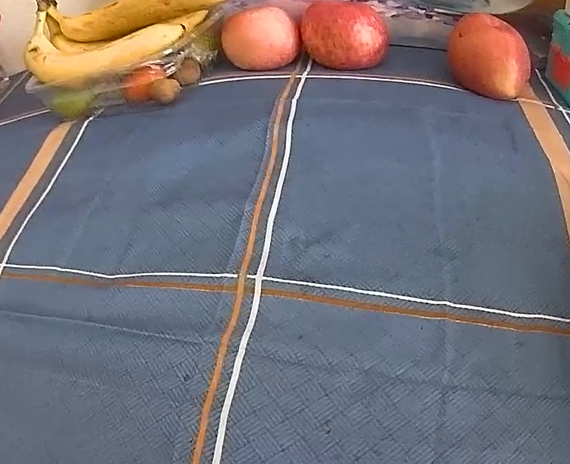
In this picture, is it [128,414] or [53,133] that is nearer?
[128,414]

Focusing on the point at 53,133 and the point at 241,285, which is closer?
the point at 241,285

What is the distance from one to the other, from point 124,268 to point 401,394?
17.5 cm

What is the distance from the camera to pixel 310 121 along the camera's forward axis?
1.039 ft

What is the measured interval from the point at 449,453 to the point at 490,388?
3.9 cm

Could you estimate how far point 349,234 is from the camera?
0.24m

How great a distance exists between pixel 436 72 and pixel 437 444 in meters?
0.32

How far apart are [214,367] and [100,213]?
15.2 centimetres

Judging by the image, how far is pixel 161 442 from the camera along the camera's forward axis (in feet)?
0.57

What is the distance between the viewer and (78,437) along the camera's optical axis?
0.586 ft

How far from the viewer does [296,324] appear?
0.21m

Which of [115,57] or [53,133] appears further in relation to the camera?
[53,133]

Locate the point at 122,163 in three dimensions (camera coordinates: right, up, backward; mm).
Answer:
(-125, 59, -318)

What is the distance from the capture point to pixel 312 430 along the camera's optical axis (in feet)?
0.57

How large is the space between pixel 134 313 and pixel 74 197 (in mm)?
133

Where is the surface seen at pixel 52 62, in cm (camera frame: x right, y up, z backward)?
(-21.0, 17.7, -34.4)

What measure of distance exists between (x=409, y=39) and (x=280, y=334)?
347mm

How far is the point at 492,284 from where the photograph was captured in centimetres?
21.3

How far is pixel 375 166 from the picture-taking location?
27.8 cm

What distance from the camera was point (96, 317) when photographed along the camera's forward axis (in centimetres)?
22.6

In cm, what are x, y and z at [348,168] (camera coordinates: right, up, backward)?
(4.2, 4.3, -28.0)

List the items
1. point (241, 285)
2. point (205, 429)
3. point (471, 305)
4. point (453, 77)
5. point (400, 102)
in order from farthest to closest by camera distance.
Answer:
point (453, 77) → point (400, 102) → point (241, 285) → point (471, 305) → point (205, 429)

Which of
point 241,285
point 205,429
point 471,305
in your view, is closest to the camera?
point 205,429
